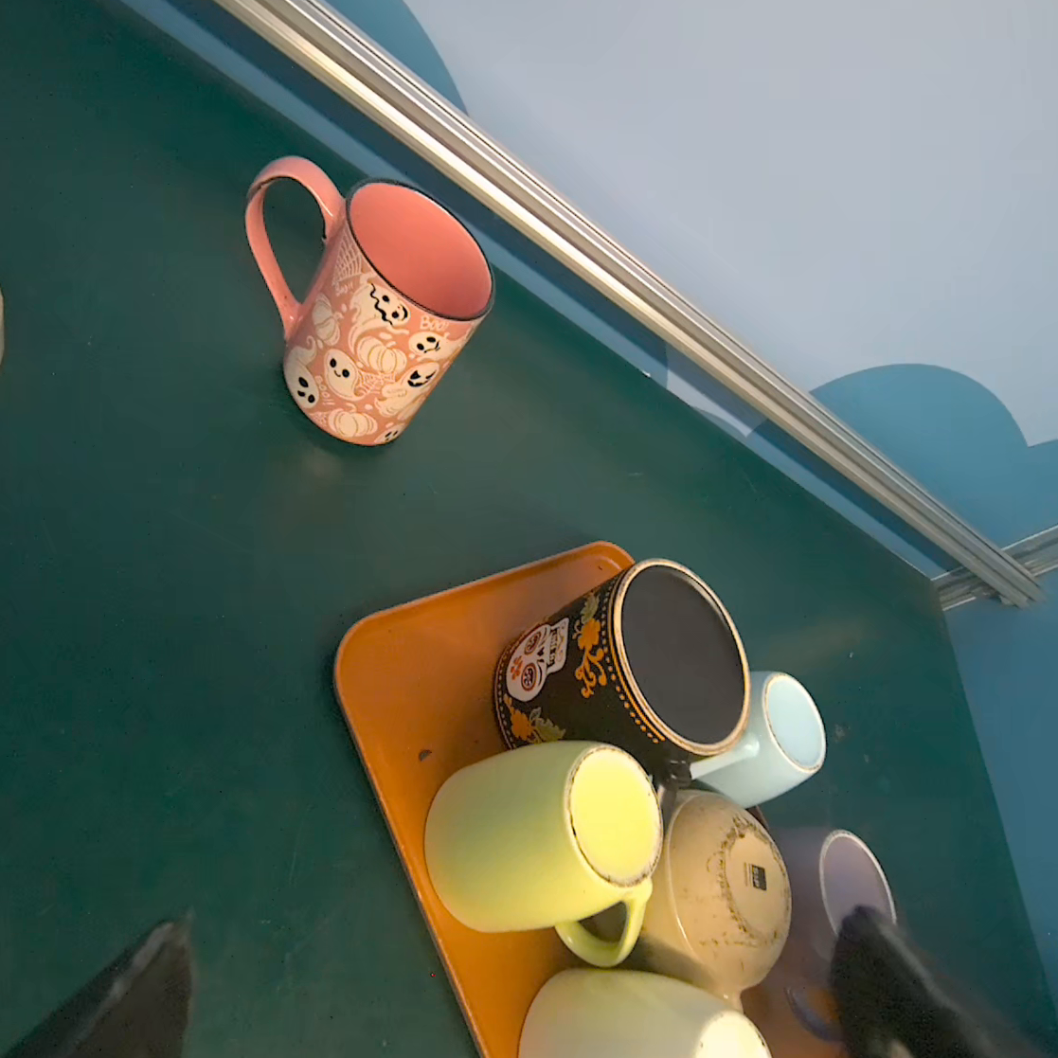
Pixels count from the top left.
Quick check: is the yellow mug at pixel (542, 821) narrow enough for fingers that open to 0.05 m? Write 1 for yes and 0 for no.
0

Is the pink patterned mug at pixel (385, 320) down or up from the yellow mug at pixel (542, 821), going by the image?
up

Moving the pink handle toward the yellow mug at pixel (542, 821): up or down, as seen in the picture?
down

